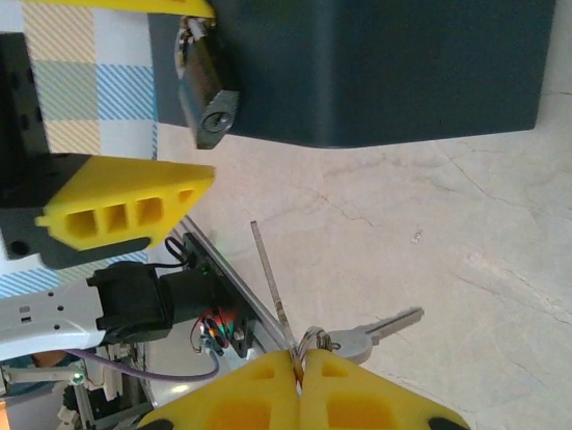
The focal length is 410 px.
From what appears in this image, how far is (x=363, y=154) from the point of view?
0.278m

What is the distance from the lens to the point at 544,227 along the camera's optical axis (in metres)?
0.186

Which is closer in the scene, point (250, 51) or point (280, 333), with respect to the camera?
point (250, 51)

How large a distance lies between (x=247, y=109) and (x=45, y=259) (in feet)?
0.301

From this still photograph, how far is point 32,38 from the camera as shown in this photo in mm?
572

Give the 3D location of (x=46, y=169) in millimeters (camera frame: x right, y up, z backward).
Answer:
(-101, 19, -172)

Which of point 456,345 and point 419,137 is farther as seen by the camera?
point 456,345

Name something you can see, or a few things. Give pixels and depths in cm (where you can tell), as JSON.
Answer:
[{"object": "padlock", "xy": [209, 89], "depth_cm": 14.8}, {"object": "key", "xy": [269, 273]}]

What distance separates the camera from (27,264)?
0.699 metres

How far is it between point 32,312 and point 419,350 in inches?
14.18

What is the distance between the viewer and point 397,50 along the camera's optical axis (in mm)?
121

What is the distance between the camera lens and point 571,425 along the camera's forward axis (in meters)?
0.187

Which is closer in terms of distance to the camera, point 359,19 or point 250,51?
point 359,19

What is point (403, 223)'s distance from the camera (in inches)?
10.13

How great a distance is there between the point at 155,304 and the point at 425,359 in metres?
0.308

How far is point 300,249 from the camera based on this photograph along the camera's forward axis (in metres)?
0.360

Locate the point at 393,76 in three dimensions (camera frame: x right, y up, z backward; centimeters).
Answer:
(3.3, 4.2, -12.2)

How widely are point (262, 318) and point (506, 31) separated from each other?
0.358 m
